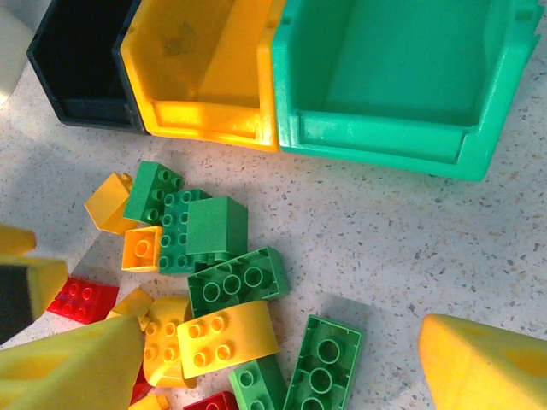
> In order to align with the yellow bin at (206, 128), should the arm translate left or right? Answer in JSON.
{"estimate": "left"}
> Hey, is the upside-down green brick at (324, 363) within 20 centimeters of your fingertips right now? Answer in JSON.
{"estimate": true}
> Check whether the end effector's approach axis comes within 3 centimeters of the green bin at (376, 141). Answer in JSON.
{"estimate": false}
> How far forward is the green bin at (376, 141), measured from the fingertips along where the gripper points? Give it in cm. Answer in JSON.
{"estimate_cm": 12.2}
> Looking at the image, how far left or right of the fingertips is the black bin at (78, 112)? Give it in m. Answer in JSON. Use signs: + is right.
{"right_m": -0.186}
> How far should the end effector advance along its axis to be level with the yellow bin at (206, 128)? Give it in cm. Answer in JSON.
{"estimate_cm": 17.8}
